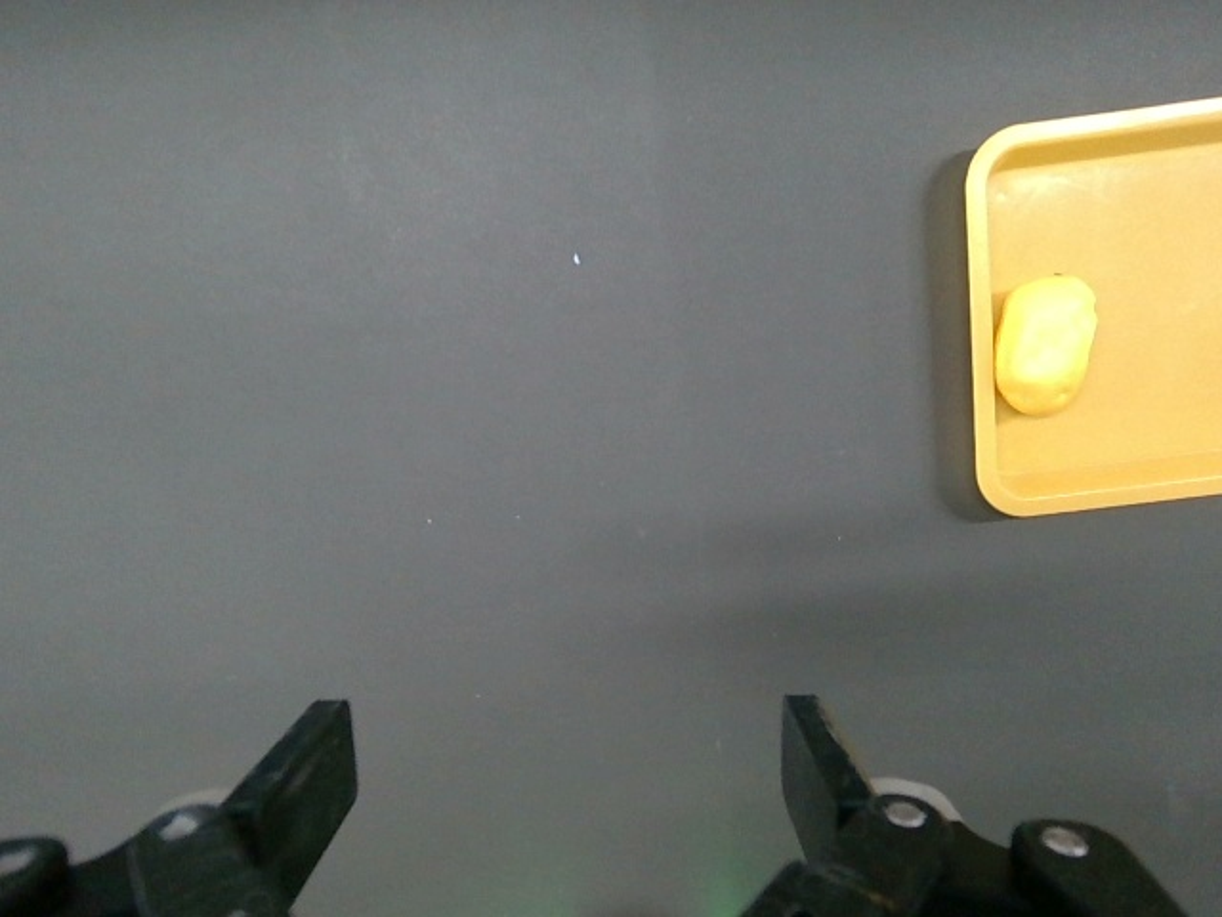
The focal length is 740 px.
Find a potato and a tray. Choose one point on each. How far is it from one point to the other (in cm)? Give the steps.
Potato: at (1045, 344), depth ≈ 48.3 cm
Tray: at (1146, 213), depth ≈ 51.1 cm
Difference across the image ≈ 13.1 cm
Depth difference = 51.1 − 48.3 = 2.8 cm
Straight-line distance = √(difference across the image² + depth difference²) = √(13.1² + 2.8²) = 13.4 cm
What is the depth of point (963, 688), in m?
0.579
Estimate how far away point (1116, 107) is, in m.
0.502
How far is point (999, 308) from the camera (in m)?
0.523
